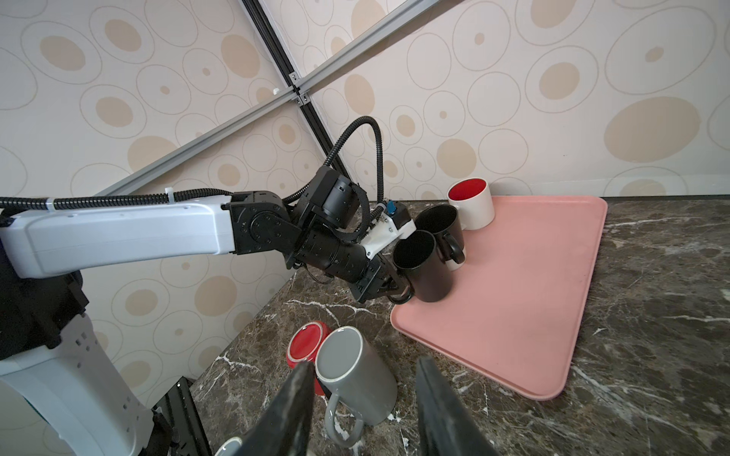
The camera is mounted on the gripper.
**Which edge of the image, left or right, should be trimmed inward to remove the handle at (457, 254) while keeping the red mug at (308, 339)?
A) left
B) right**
B)

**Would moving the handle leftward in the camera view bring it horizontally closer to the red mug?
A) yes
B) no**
A)

